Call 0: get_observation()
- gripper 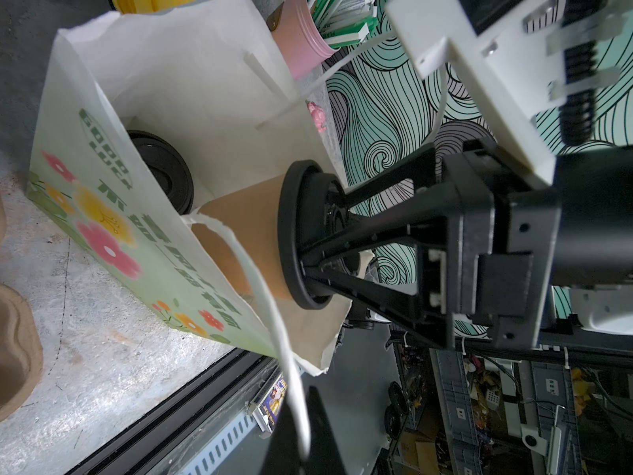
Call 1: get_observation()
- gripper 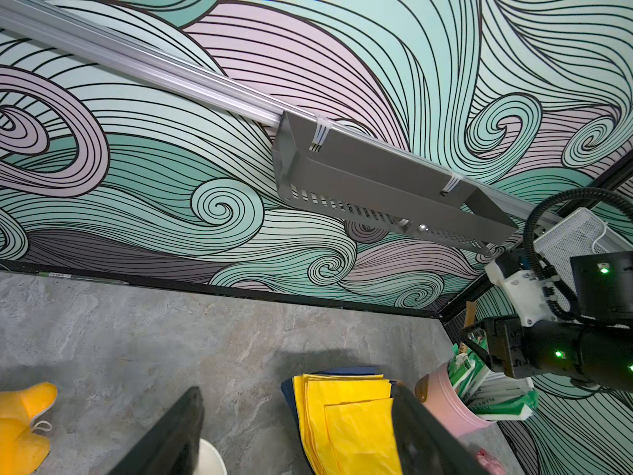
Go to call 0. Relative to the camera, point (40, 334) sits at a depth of 244mm.
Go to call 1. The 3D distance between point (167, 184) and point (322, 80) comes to 297mm.
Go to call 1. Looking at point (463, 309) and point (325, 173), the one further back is point (463, 309).
